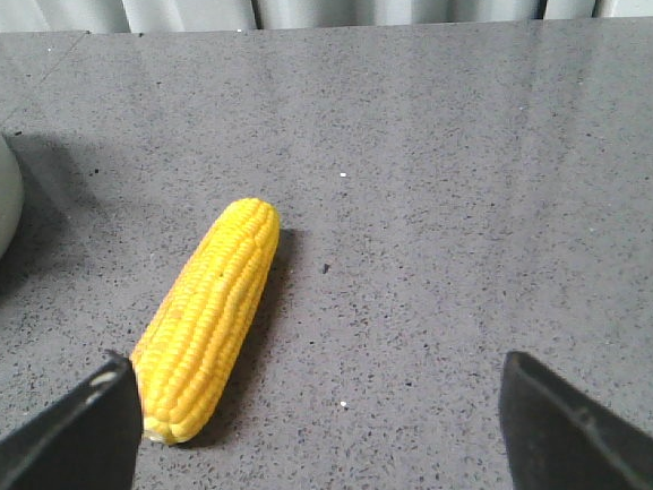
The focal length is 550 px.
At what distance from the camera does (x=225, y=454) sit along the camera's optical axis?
280 mm

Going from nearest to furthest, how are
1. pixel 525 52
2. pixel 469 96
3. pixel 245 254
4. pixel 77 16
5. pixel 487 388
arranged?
pixel 487 388 → pixel 245 254 → pixel 469 96 → pixel 525 52 → pixel 77 16

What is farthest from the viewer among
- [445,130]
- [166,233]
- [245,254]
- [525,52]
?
[525,52]

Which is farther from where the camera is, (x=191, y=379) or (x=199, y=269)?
(x=199, y=269)

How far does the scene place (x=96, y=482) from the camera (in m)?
0.09

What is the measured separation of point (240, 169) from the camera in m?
0.44

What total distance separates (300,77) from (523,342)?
0.34m

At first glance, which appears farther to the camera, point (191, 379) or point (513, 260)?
point (513, 260)

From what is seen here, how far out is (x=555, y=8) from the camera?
0.57 m

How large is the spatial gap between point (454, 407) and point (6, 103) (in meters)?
0.52

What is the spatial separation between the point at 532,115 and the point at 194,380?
34.4 cm

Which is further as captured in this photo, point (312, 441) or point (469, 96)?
point (469, 96)

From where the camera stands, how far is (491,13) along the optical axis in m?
0.58

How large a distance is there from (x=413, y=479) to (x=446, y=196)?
0.665 feet

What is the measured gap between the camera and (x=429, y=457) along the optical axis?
0.27m

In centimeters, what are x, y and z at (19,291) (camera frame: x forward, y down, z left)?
(37.1, 3.1, 20.5)

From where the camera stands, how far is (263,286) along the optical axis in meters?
0.33

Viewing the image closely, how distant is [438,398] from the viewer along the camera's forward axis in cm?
29.1

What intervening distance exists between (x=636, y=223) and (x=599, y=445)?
332 millimetres

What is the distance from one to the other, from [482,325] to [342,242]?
4.25 inches

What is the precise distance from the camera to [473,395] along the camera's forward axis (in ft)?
0.95

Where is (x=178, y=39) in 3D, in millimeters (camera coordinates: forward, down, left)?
(617, -229, 165)

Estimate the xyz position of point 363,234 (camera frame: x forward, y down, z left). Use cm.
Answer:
(38.0, -0.7, -2.6)
